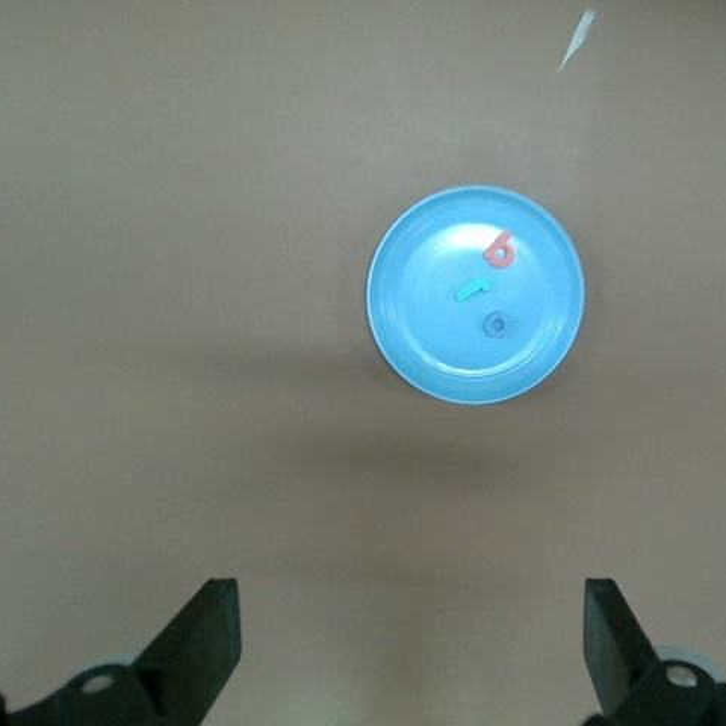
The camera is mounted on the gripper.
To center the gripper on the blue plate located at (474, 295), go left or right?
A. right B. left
A

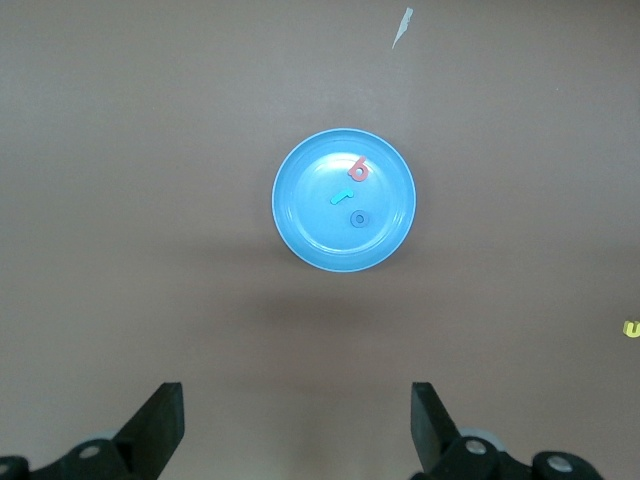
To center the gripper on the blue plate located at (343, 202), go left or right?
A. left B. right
B

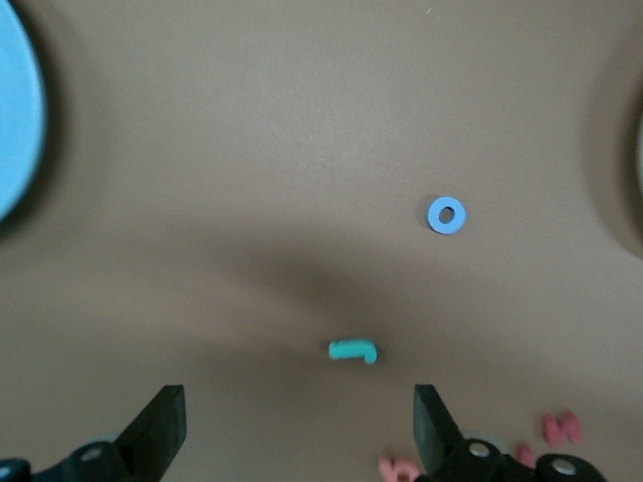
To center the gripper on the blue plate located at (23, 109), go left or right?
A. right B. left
B

